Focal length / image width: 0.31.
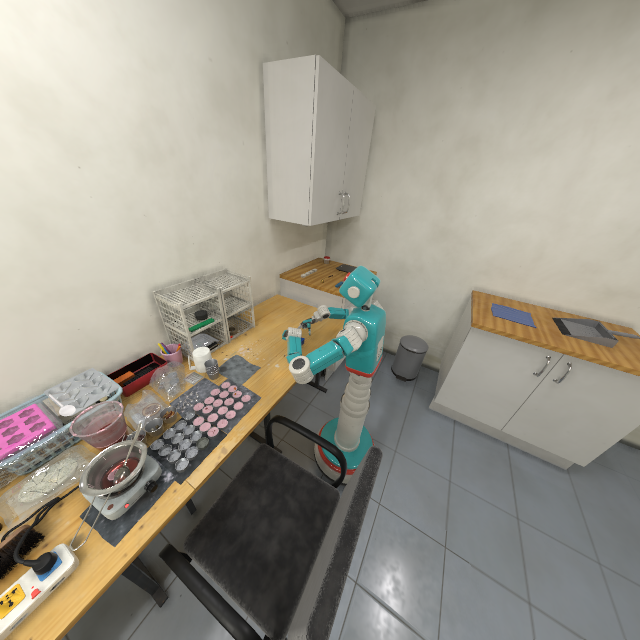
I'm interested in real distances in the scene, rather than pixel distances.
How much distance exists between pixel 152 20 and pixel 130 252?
779mm

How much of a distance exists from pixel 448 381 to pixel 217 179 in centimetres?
191.6

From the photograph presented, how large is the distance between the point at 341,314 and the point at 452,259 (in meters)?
1.175

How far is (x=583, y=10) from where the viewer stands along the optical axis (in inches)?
43.78

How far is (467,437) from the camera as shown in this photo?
1.726 m

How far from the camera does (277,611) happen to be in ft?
2.269

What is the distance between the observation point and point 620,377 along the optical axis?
3.854 ft

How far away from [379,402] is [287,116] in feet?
6.648

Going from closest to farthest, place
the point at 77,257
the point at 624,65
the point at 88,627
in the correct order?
the point at 77,257, the point at 88,627, the point at 624,65

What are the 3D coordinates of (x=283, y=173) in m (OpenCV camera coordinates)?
(-0.213, -0.857, 1.340)

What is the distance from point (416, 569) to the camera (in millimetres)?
1111

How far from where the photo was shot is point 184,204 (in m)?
1.046

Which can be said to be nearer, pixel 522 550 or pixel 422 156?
pixel 522 550

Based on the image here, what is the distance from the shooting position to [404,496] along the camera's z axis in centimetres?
136.8

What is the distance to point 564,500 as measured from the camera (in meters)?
1.414

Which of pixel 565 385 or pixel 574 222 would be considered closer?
pixel 565 385

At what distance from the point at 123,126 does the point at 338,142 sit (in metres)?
1.051

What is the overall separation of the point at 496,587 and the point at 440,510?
322mm

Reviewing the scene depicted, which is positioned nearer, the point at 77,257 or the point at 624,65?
the point at 77,257

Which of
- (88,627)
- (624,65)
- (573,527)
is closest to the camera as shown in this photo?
(88,627)

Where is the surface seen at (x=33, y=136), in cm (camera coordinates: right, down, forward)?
(-80.6, -51.6, 64.5)

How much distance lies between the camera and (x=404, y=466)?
151.4 cm

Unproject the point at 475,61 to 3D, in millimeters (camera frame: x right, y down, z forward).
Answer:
(913, -1518, 1346)
